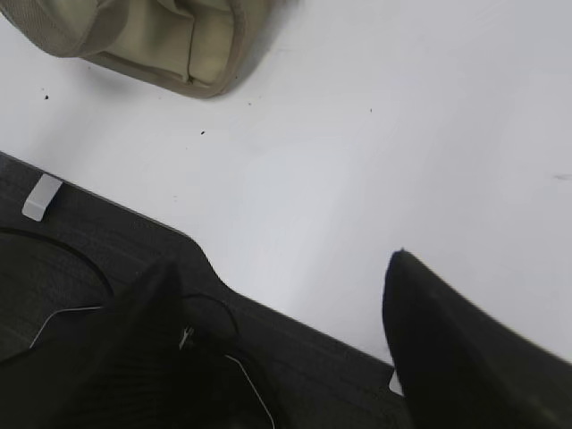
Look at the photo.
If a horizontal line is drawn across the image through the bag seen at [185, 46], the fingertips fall below it.
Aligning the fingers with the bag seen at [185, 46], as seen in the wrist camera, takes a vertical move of 4.0 centimetres up.
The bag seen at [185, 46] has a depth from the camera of 33.2 centimetres.
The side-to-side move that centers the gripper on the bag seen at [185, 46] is 6.9 centimetres left.
